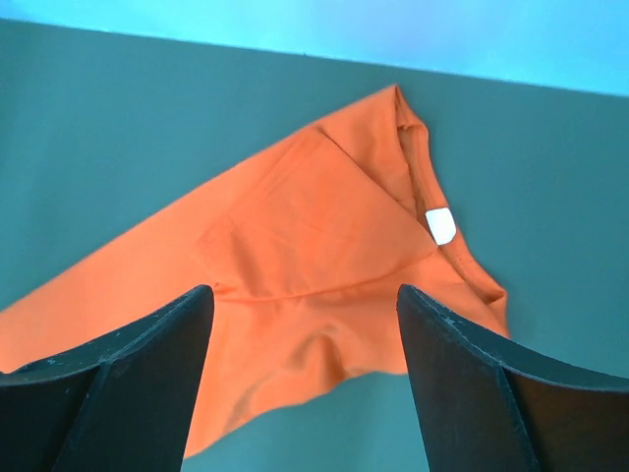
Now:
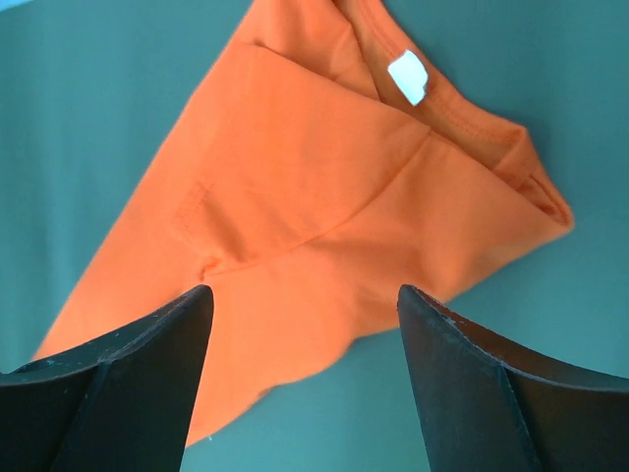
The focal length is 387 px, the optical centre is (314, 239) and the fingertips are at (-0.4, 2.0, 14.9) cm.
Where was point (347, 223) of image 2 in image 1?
[355, 290]
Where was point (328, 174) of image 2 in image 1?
[351, 249]
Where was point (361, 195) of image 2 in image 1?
[373, 272]
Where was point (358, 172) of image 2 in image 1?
[376, 255]
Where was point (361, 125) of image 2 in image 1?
[391, 224]
